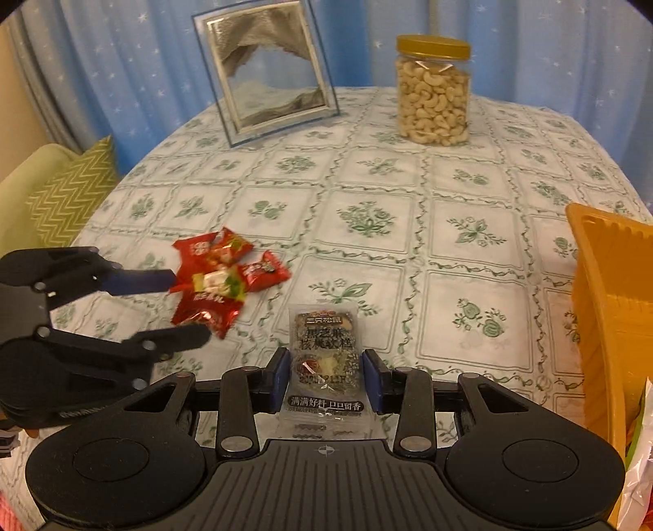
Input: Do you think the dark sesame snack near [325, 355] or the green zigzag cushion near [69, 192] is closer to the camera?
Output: dark sesame snack
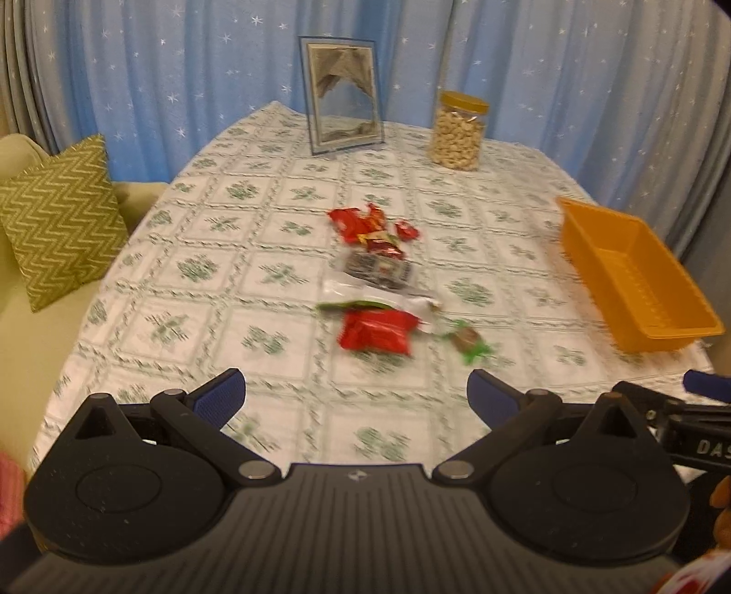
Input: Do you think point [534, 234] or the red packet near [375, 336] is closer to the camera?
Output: red packet near [375, 336]
